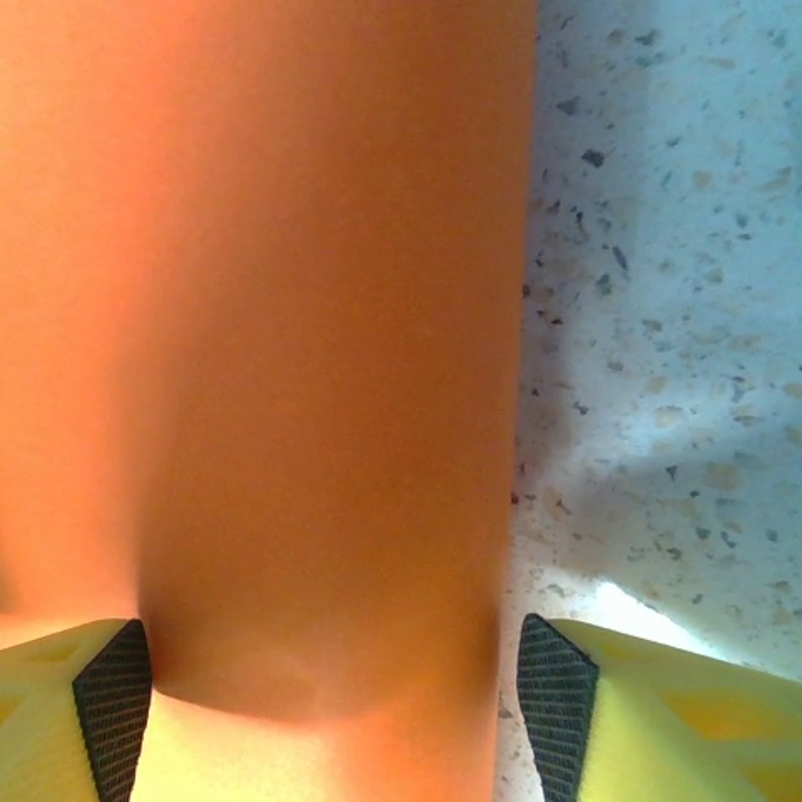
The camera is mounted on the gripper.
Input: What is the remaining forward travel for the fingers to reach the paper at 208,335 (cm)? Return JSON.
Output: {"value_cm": 1.0}
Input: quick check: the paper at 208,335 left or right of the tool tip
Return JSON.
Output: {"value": "left"}
